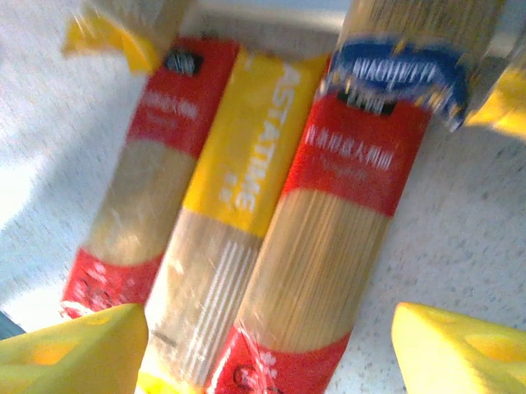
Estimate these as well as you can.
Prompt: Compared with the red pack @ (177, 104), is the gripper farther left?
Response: No

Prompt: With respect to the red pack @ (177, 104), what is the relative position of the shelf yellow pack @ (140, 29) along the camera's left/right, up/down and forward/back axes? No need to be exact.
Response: 10 mm left, then 33 mm up, then 59 mm back

